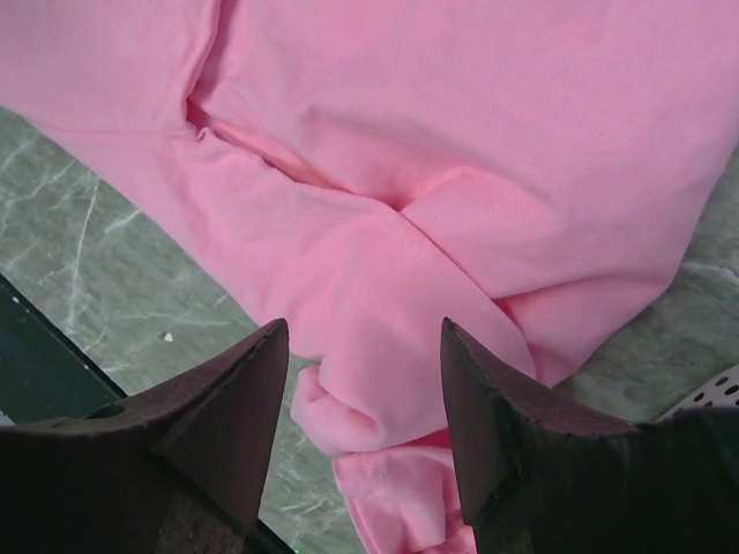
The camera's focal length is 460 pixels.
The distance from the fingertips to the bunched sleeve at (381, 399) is 1.9 inches.
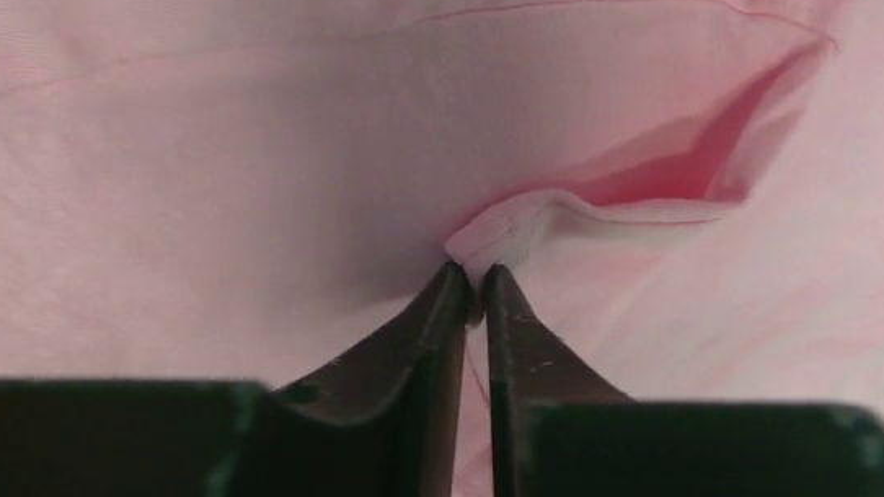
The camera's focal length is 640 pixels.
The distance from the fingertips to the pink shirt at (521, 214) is 0.7 inches.
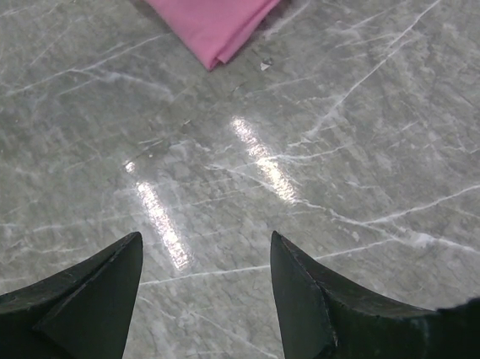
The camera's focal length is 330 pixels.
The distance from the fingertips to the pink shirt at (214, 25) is 11.8 inches.
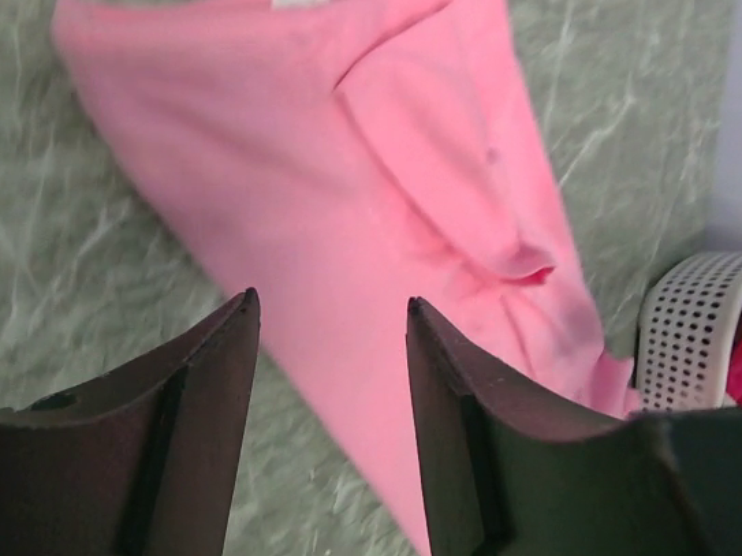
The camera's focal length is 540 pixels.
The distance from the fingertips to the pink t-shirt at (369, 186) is 5.3 inches.
